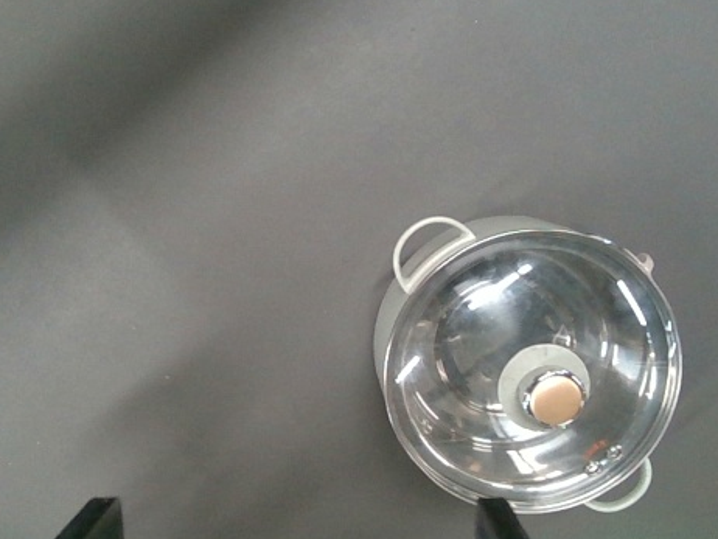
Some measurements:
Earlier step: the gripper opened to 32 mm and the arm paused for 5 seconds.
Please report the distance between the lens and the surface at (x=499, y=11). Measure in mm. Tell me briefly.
Roughly 586 mm from the viewpoint.
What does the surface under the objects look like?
It is a plain, smooth grey surface.
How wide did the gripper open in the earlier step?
The gripper opened to 32 mm.
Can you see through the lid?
Yes, the lid is transparent.
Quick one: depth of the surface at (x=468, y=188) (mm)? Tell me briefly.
I'd estimate 604 mm.
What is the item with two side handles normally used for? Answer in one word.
Cooking
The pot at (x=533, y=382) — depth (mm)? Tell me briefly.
It's about 439 mm away.
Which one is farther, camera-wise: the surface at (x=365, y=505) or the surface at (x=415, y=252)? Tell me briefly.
The surface at (x=365, y=505) is the farther one.
